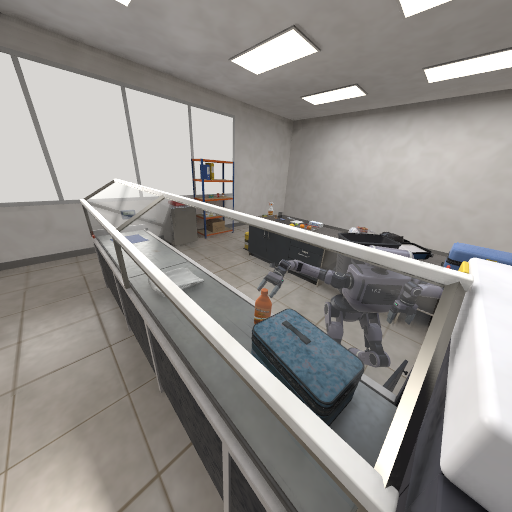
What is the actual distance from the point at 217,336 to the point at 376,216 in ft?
19.976

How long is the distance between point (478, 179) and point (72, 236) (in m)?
7.871

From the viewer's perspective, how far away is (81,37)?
273.8 cm

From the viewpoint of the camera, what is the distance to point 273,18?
2191 mm

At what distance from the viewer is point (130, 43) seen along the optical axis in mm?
2807

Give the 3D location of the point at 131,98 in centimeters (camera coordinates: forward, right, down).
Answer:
(342.3, -218.5, -276.4)

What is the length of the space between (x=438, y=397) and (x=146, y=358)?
2.061m

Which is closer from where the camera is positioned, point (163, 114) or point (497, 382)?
point (497, 382)

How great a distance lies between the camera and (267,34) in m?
2.453

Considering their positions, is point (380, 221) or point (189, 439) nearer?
point (189, 439)

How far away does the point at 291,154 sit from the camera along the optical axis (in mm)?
6734

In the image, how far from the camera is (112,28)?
8.252 ft

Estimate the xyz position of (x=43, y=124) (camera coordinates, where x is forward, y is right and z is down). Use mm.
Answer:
(2840, -3095, -1915)

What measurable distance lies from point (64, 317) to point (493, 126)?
7458 millimetres

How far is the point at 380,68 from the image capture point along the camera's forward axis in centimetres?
305.7

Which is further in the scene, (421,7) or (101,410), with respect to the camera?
(421,7)

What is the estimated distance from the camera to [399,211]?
4992 millimetres

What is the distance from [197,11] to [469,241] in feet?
20.270

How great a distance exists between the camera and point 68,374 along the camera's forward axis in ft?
5.271

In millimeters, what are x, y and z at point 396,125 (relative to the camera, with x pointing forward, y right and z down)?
(4629, 3335, -3097)

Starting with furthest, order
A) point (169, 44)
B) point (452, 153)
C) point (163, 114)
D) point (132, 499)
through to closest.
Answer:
1. point (452, 153)
2. point (163, 114)
3. point (169, 44)
4. point (132, 499)

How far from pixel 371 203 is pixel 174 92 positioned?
534.5 cm

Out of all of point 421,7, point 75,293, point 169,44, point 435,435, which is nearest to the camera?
point 435,435
